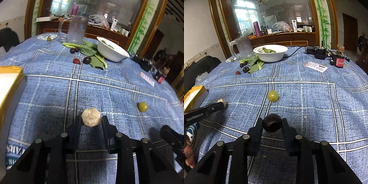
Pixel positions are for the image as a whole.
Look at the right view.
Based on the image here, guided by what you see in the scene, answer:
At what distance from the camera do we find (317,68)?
0.919ft

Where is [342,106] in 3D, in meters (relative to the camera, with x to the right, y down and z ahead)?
(0.147, 0.028, 0.149)

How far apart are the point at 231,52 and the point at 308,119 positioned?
5.619 feet

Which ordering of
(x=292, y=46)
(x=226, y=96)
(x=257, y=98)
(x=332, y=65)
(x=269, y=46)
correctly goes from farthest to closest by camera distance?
(x=292, y=46) > (x=269, y=46) > (x=332, y=65) > (x=226, y=96) > (x=257, y=98)

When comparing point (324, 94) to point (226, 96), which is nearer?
point (324, 94)

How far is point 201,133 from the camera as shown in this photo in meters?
0.14

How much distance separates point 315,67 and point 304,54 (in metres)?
0.15

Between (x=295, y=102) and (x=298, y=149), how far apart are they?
0.406 feet

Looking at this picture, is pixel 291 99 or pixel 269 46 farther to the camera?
pixel 269 46

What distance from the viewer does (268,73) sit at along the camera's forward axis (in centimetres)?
28.3

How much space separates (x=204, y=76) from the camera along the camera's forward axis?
2.176ft

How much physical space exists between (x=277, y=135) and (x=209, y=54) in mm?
1732

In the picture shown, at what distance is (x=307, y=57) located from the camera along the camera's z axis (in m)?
0.36

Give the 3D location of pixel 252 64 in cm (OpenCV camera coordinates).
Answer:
(-10.9, -12.9, 37.8)

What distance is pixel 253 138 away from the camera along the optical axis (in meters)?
0.07

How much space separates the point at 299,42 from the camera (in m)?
0.89

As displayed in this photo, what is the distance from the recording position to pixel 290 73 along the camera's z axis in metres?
0.27
